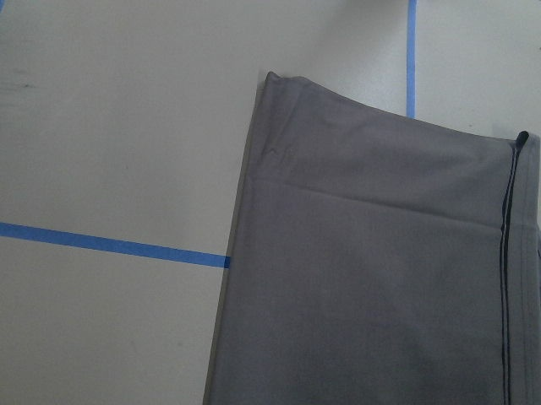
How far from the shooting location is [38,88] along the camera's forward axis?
12.82 inches

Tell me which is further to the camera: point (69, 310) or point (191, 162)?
point (191, 162)

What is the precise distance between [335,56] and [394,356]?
297 millimetres

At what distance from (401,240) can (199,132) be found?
8.31 inches

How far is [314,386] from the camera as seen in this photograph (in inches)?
12.48

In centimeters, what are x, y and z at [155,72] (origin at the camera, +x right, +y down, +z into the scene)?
(-10.4, -12.0, 35.5)

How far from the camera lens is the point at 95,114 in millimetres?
332

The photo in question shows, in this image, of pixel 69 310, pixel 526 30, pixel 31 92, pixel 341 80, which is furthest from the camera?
pixel 526 30

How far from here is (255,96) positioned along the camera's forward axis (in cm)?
37.4

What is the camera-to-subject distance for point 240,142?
0.358m

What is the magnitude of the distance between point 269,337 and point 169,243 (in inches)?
4.37

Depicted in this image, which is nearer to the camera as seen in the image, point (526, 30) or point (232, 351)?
point (232, 351)

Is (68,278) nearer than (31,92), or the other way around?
(68,278)

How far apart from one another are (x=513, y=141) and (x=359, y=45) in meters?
0.202

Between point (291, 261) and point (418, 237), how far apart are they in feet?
0.427

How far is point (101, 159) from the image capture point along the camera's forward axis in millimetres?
323

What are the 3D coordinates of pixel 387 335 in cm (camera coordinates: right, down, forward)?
(10.2, 11.4, 34.2)

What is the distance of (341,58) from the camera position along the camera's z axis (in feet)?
1.343

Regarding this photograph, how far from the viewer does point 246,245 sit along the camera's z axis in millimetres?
332

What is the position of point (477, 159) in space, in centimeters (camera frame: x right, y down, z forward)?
(21.9, -4.9, 41.6)

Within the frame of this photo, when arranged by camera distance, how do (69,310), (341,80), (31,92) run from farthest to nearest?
(341,80) → (31,92) → (69,310)

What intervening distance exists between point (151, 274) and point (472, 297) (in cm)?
29.4

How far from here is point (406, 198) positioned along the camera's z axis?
0.383 m
